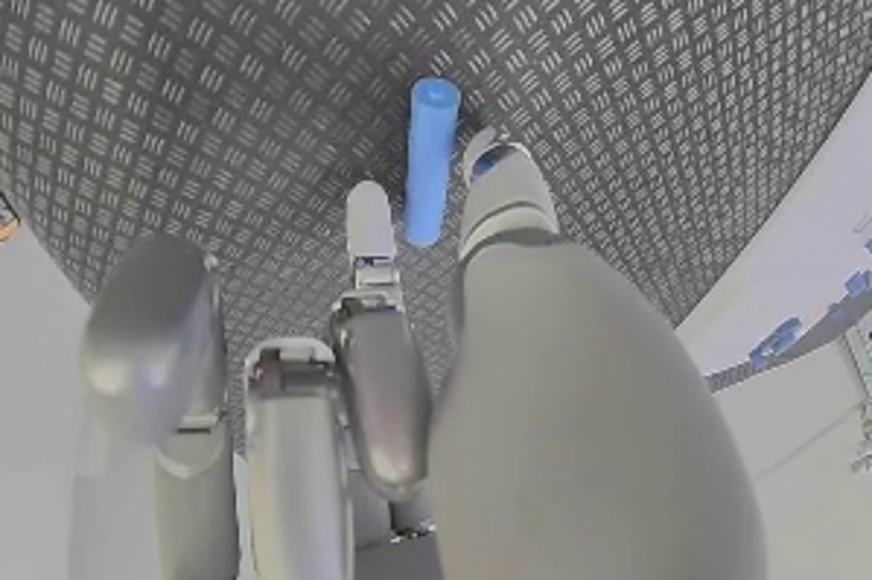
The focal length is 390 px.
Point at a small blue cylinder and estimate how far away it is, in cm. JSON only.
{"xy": [430, 161], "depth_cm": 11.9}
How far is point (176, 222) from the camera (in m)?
0.12
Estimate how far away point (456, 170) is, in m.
0.14
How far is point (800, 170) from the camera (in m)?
0.18
